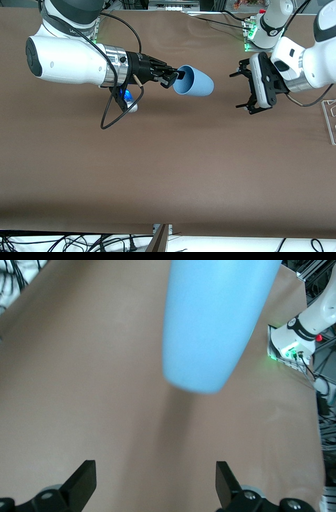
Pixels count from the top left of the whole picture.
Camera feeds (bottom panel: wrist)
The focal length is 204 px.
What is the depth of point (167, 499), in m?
0.549
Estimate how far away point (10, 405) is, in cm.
51.7
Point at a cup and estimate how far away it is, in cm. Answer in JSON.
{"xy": [213, 323], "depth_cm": 20.0}
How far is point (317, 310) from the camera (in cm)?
77.2
